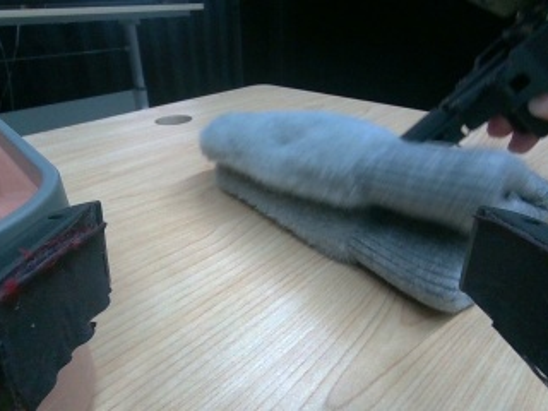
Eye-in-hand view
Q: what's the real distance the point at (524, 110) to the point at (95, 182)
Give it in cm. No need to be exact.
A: 32cm
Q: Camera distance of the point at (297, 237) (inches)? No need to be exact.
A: 10in
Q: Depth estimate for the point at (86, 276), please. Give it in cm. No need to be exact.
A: 7cm
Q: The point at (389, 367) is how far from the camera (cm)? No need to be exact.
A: 16cm
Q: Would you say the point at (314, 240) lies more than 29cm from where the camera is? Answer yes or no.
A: No
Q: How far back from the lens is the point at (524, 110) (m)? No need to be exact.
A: 0.22m
